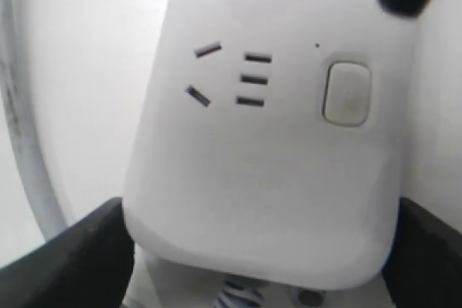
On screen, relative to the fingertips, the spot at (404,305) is lower.
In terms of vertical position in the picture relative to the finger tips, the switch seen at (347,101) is further up.
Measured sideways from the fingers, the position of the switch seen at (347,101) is 2.1 cm right.
